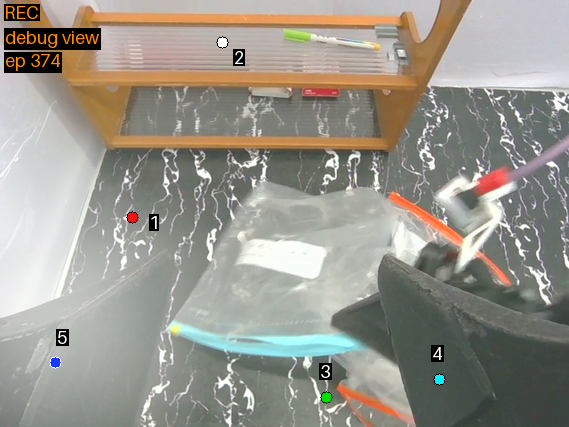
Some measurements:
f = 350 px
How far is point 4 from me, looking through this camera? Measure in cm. 9.2
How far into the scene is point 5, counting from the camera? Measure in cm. 7.2
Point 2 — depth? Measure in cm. 50.9
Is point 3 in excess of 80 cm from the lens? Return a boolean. False
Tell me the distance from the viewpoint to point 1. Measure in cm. 54.7
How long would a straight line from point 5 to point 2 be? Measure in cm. 52.3
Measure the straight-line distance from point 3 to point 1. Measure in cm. 38.5
